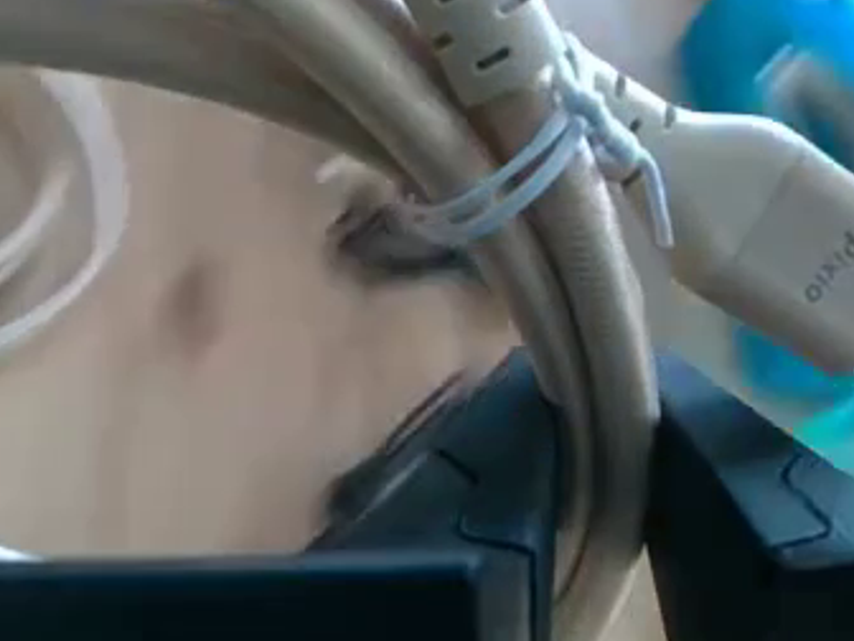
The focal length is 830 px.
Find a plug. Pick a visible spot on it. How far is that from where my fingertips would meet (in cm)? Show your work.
Where the fingertips would meet: at (605, 377), depth ~ 10.9 cm
Plug: at (799, 248), depth ~ 8.7 cm
Ahead = object depth - fingertip depth = 8.7 - 10.9 = -2.2 cm
Right of the fingertips ~ 1.8 cm
Down from the fingertips ~ -1.7 cm
Distance = sqrt(ahead**2 + right**2 + down**2) = sqrt((-2.2)**2 + 1.8**2 + (-1.7)**2) = 3.3 cm
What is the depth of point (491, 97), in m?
0.076
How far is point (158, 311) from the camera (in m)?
0.316
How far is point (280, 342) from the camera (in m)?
0.335
